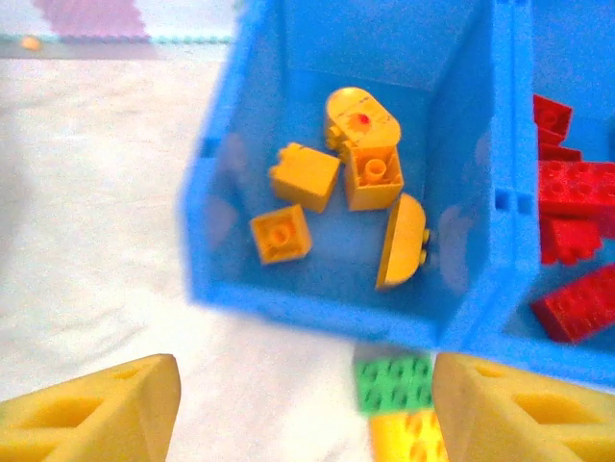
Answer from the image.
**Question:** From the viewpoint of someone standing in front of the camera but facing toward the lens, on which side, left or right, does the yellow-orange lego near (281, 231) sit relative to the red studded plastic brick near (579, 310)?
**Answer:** right

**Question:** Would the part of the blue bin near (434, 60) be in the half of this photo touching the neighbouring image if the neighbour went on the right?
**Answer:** yes

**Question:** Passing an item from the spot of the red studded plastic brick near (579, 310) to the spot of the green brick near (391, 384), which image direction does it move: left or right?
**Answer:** left

